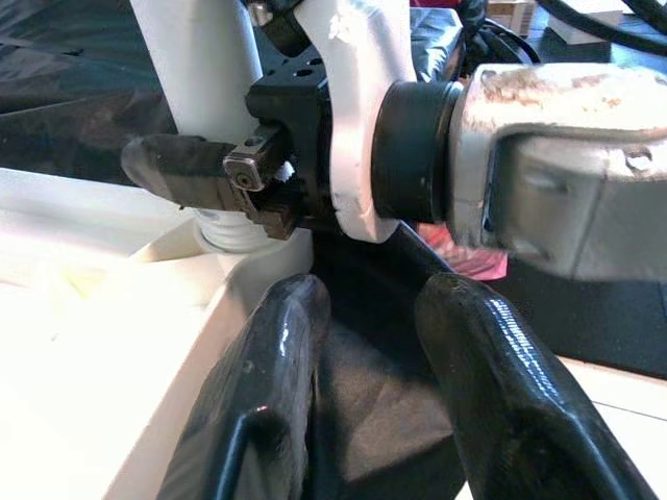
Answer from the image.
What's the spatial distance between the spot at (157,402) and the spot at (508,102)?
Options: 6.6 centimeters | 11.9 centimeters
11.9 centimeters
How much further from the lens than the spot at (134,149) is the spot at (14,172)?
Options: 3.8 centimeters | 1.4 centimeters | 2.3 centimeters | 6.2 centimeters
6.2 centimeters
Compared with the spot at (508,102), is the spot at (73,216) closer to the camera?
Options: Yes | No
No
